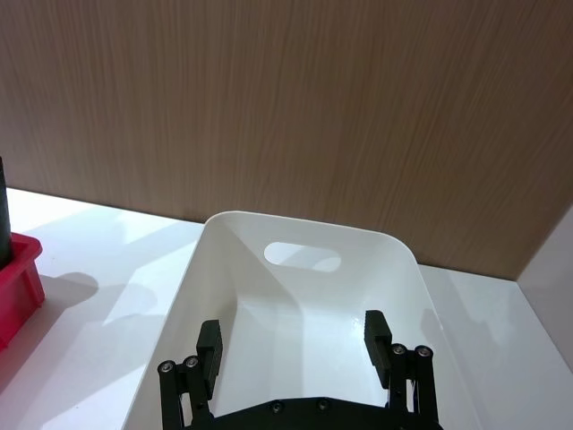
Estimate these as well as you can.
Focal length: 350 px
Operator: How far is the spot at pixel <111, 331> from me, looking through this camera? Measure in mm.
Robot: 344mm
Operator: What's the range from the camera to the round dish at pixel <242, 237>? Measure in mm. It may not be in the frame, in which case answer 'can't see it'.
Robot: can't see it
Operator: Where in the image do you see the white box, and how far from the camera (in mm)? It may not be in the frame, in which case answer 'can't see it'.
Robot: <305, 305>, 391mm
